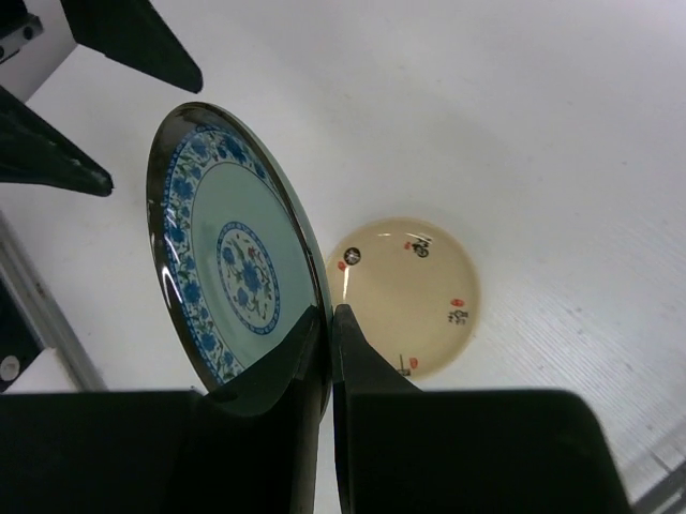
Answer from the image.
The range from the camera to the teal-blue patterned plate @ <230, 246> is 20.0 centimetres.
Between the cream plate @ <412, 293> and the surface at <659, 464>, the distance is 23.0 centimetres.
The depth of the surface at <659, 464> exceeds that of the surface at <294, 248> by 15.6 centimetres.
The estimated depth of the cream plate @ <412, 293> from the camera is 39.6 centimetres.
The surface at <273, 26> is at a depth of 51.4 centimetres.
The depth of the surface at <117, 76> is 57.4 centimetres.
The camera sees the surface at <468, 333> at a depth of 36.7 centimetres.
